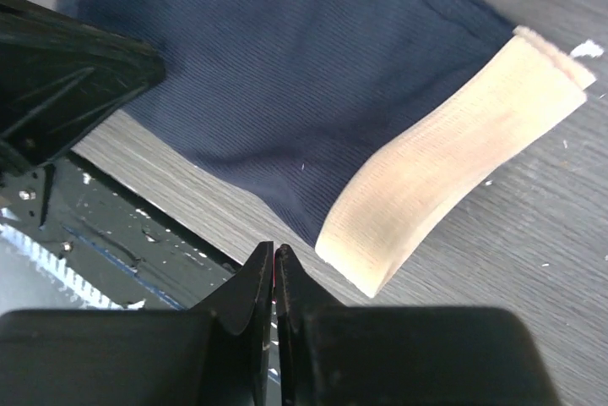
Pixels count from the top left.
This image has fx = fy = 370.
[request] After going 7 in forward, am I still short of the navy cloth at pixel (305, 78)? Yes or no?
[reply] no
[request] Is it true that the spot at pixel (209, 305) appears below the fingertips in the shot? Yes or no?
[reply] yes
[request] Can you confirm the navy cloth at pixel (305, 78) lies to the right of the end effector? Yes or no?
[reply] yes
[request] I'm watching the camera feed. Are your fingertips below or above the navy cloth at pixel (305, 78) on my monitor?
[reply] below
